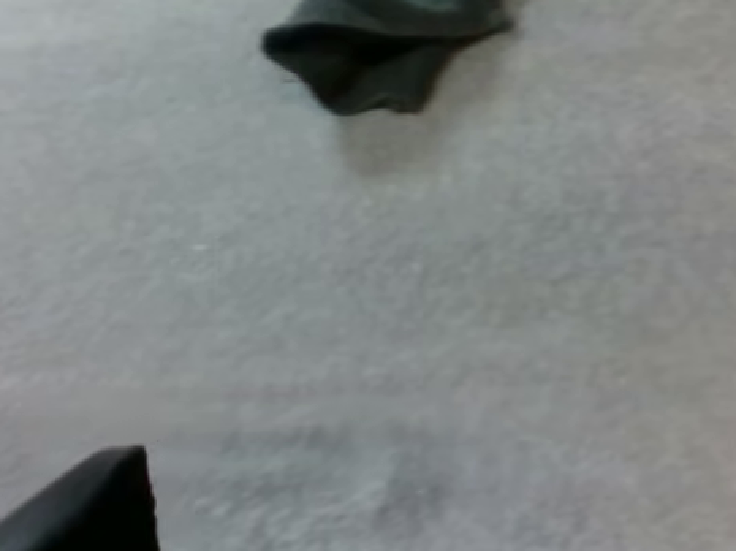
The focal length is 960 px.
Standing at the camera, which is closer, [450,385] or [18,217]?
[450,385]

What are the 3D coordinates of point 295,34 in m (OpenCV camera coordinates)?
(-0.033, -0.110, 0.444)

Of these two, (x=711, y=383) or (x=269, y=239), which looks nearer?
(x=711, y=383)

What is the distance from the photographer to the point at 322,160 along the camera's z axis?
17.01 inches

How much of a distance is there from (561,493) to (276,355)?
12.9 cm

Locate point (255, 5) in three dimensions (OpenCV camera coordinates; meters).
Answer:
(-0.060, -0.144, 0.520)

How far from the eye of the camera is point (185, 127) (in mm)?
480

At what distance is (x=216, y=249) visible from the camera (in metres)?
0.423

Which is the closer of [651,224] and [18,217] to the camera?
[651,224]

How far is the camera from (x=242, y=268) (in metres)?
0.410

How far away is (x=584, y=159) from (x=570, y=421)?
0.117 metres

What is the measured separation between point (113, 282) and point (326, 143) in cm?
11.3

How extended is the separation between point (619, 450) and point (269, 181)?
0.683 feet

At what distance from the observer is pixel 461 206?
38.7 centimetres

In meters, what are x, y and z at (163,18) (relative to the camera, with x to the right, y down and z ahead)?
(-0.112, -0.142, 0.544)

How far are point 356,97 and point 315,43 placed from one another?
31 millimetres

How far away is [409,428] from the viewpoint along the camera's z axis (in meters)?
0.335

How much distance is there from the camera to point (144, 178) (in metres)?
0.468

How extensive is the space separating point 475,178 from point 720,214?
10.0cm

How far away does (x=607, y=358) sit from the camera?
1.053 feet

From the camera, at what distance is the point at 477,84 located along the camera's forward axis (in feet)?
1.403
